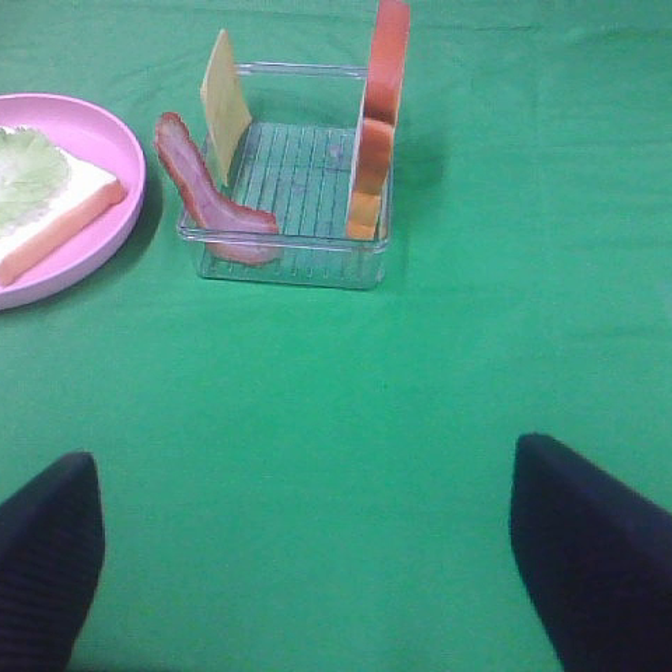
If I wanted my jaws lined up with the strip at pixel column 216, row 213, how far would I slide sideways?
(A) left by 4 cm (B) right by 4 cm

(A)

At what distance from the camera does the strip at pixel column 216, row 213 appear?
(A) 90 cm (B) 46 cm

(B)

